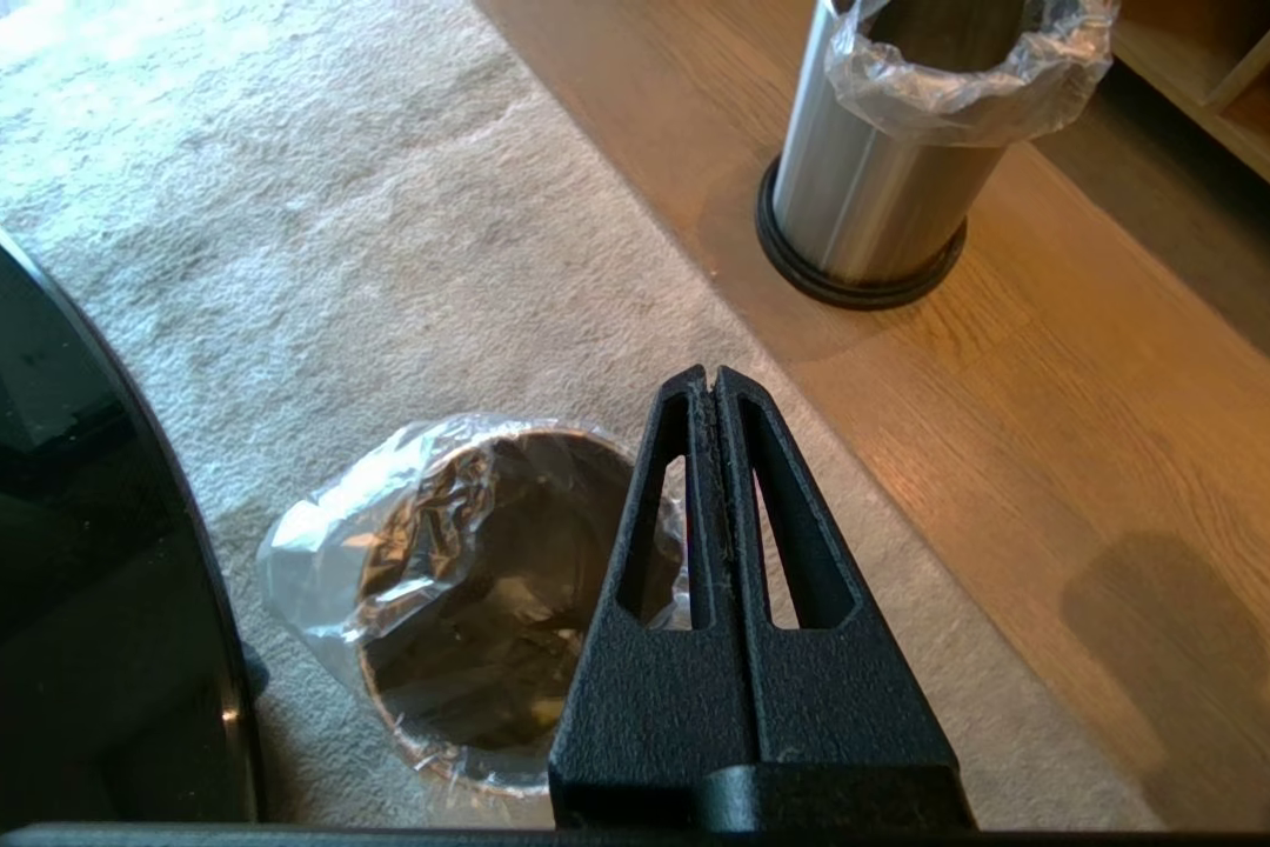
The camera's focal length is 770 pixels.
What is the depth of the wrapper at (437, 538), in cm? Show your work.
Actual size ≈ 17.7 cm
Edges: (387, 725), (472, 414)
Size in pixels = √((472 - 387)² + (725 - 414)²) = 322 px
Depth = focal length · actual size / size in pixels = 770 · 17.7 / 322 = 42.3 cm
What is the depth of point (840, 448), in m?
0.784
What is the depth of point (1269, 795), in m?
0.666
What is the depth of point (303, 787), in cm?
68.5
